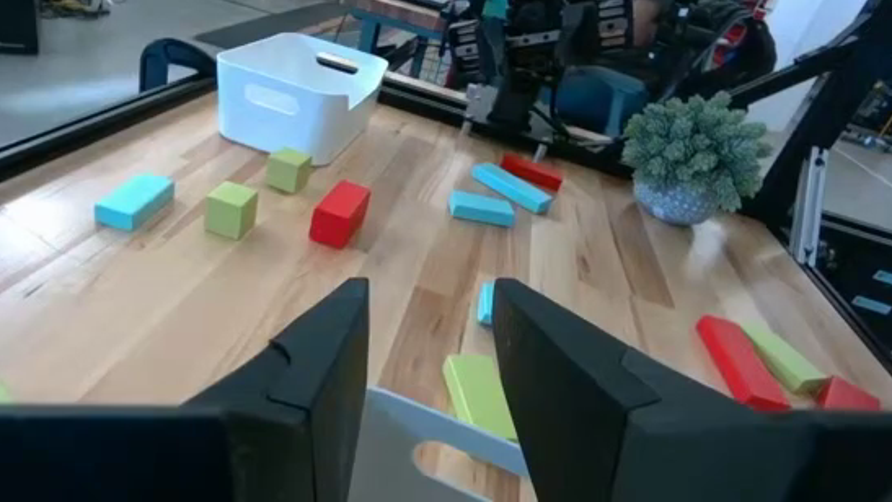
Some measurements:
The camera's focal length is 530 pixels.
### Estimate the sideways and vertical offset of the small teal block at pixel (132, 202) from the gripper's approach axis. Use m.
left: 0.197 m, down: 0.066 m

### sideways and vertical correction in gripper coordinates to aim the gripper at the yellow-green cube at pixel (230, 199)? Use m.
left: 0.129 m, down: 0.067 m

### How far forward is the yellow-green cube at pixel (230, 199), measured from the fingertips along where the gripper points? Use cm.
27.0 cm

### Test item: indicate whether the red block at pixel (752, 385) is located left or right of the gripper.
right

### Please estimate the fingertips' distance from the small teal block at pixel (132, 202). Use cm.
33.4 cm

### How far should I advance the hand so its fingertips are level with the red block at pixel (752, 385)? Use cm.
19.8 cm

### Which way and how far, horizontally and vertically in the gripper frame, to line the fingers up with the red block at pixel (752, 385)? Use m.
right: 0.233 m, down: 0.175 m

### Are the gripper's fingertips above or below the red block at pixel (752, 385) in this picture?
above

